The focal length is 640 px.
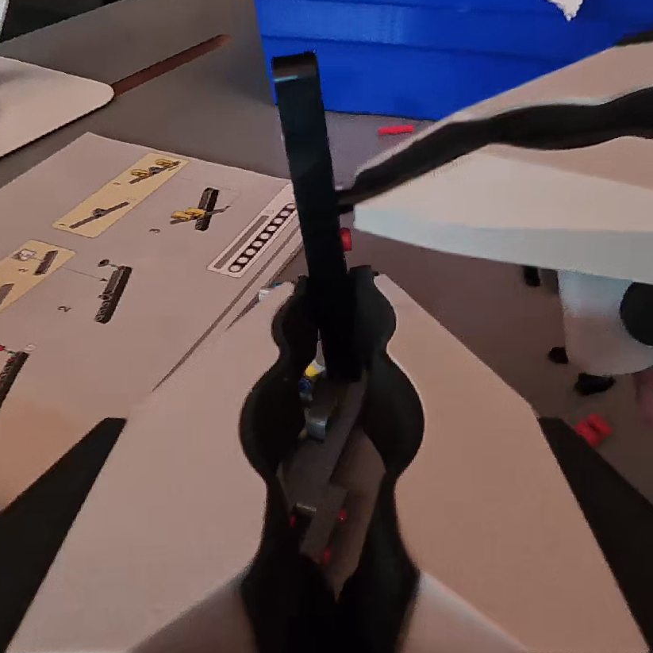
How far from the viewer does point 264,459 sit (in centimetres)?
9.0

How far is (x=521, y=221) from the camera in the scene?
11.3 centimetres

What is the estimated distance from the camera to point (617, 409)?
0.860ft

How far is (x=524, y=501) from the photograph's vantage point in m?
0.081

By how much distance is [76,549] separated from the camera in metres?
0.074

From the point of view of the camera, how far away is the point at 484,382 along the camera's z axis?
0.102 m

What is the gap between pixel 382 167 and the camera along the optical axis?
0.129 meters

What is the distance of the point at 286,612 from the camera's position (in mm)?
196
